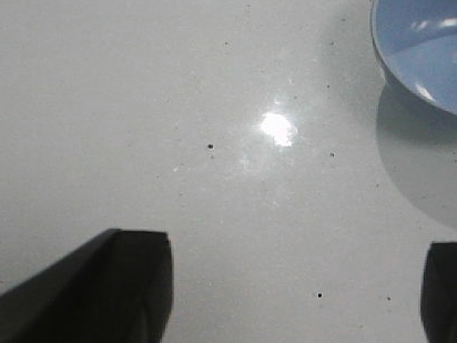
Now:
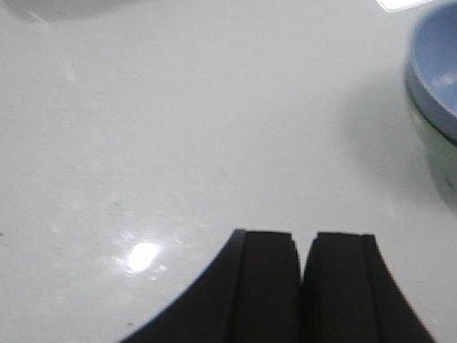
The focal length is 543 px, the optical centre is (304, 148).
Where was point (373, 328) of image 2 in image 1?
on the gripper
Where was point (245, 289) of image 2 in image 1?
on the gripper
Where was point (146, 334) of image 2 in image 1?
on the gripper
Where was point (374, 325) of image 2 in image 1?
on the gripper
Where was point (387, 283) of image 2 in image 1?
on the gripper
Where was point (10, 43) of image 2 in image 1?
out of view
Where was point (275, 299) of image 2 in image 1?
on the gripper
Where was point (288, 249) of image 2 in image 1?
on the gripper
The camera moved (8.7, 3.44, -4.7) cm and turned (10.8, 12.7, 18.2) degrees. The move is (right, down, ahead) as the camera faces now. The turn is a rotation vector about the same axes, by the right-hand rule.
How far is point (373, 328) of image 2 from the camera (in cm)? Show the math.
In image 1: it moves with the camera, so can't triangulate
Depth ~ 8.4 cm
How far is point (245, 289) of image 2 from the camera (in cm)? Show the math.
In image 1: it moves with the camera, so can't triangulate
Depth ~ 9.3 cm
